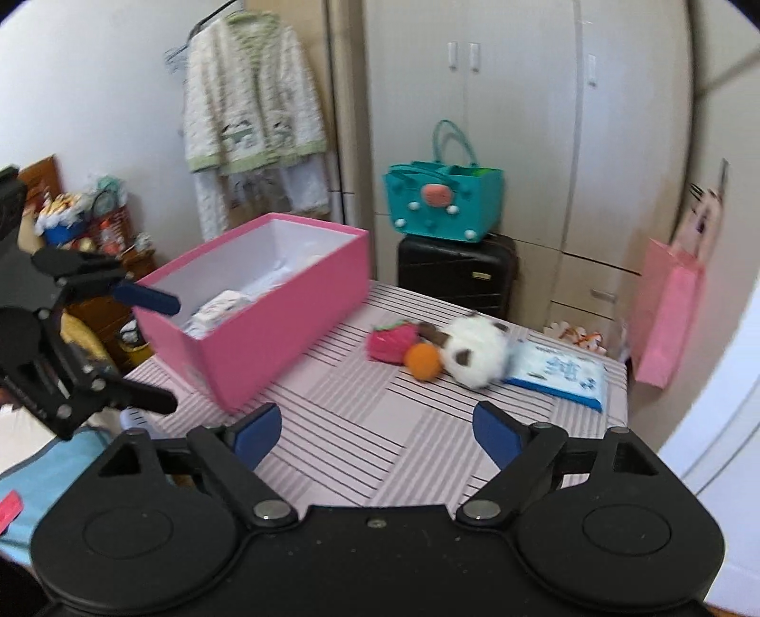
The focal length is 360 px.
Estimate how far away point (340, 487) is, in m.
0.301
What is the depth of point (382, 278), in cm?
148.2
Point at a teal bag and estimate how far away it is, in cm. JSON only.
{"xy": [433, 200], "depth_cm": 94.4}
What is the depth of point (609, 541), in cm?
4.1
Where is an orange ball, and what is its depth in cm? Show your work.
Pixel: (423, 360)
Edges: (412, 346), (435, 376)
Span in the image = √((435 − 412)² + (376 − 346)²) = 38 px
Physical span ≈ 4.4 cm
Distance from the camera = focal length × physical span ÷ span in the image = 360 × 4.4 ÷ 38 = 41.7 cm
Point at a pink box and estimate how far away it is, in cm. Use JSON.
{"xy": [267, 324], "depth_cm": 37.6}
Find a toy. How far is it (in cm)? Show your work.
Pixel: (473, 343)
Edges: (461, 317), (476, 389)
Span in the image = √((476 − 461)² + (389 − 317)²) = 74 px
Physical span ≈ 8.1 cm
Distance from the camera = focal length × physical span ÷ span in the image = 360 × 8.1 ÷ 74 = 39.4 cm
